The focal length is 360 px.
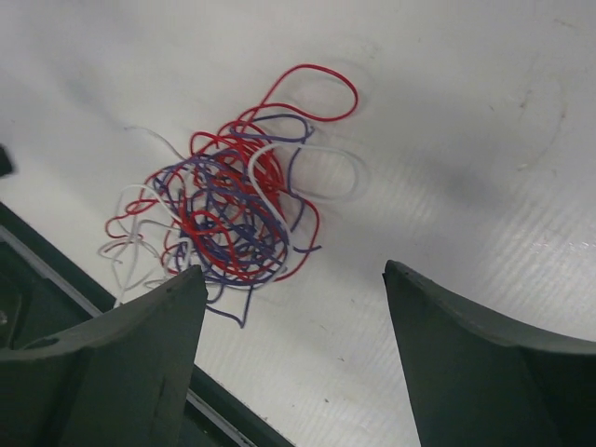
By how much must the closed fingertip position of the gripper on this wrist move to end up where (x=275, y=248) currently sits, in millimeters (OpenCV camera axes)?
(-12, -6, 59)

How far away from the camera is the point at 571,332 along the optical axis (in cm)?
16.7

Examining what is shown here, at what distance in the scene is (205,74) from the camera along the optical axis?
0.23 metres

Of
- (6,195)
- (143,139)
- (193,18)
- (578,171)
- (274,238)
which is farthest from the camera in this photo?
(6,195)

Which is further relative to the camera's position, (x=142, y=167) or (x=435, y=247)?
(x=142, y=167)

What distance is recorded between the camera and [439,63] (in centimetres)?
17.9

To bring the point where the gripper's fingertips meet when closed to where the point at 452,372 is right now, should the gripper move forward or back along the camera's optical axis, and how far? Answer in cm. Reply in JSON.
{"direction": "back", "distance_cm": 6.3}

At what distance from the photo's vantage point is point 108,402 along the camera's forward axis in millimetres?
72

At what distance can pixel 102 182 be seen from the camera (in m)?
0.27

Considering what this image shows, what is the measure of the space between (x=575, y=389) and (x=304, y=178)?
0.17 m

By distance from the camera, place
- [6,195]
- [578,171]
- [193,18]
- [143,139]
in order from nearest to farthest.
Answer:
1. [578,171]
2. [193,18]
3. [143,139]
4. [6,195]

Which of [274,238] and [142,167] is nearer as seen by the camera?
[274,238]

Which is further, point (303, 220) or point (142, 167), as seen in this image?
point (142, 167)

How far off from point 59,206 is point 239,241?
0.18m

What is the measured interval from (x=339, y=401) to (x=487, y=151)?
0.525ft

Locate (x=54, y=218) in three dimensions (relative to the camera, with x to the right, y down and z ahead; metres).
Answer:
(-0.202, -0.008, 0.297)

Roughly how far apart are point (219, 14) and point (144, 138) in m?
0.10

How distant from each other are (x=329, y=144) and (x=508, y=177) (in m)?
0.09

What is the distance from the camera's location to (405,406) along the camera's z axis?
0.651 feet

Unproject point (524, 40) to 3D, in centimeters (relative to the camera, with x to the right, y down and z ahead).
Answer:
(10.3, -8.6, 16.5)

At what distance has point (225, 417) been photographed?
25.0cm

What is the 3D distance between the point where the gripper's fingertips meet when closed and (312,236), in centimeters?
6.4

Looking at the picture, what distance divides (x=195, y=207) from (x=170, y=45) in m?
0.11

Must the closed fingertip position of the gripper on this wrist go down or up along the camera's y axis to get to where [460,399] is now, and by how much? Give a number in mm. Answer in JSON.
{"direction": "down", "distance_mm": 21}

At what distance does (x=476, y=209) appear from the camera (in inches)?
7.00

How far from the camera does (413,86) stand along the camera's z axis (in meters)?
0.18

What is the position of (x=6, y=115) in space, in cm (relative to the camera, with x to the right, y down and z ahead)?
(-25.1, -9.7, 30.9)
